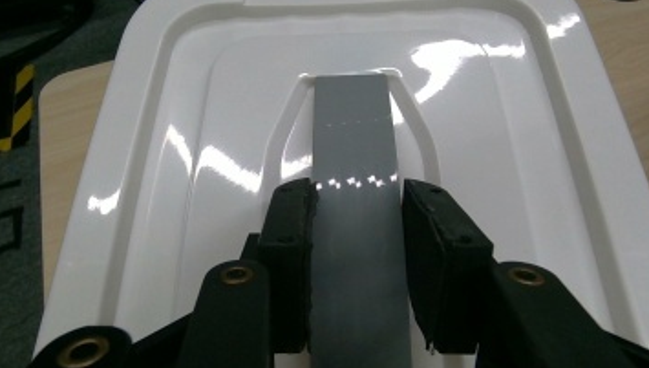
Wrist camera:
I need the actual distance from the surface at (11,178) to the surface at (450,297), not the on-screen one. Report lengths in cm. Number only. 135.4
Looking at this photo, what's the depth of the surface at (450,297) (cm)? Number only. 7.7
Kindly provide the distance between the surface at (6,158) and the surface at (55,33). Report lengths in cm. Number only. 48.1
